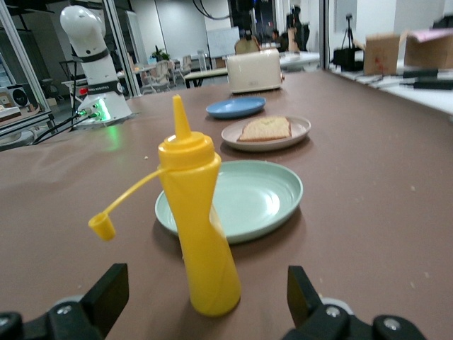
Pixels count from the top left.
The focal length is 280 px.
Where is the yellow squeeze bottle near (189, 166) left-right relative to the gripper fingers, and how far in mm? -> 14 mm left
What's the forward offset of the yellow squeeze bottle near (189, 166) from the fingertips along the tool axis in mm? -> about 18 mm
